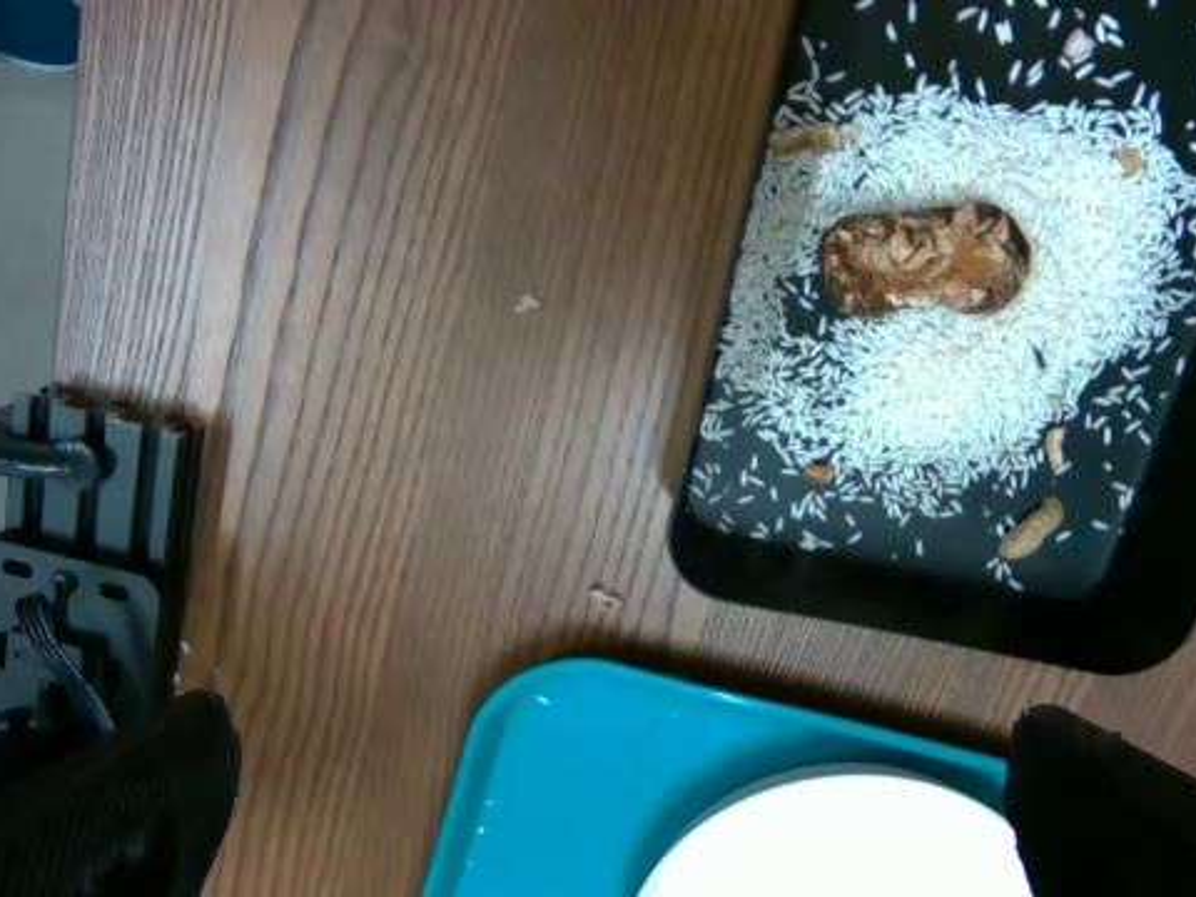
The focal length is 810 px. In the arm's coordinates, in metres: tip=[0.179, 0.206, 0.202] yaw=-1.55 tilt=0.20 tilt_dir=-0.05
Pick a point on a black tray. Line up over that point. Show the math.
Black tray: pixel (1107, 619)
Where the gripper would land: (614, 393)
Offset right in the picture ≈ 0.189 m
Offset up in the picture ≈ -0.082 m
Picture right, in the arm's axes = (cos(yaw), sin(yaw)) = (cos(-1.55), sin(-1.55)) = (0.021, -1.000)
Picture up, in the arm's axes = (-sin(yaw), cos(yaw)) = (1.000, 0.021)
Move = offset right * picture right + offset up * picture up = 0.189 * (0.021, -1.000) + (-0.082) * (1.000, 0.021) = (-0.078, -0.191) m
New position = tip + move = (0.179, 0.206) + (-0.078, -0.191) = (0.101, 0.015) m
Length of the move = sqrt((-0.078)^2 + (-0.191)^2) = 0.206 m
Lined up to begin with (within 0.02 m)? 0.206 >= 0.02, so no
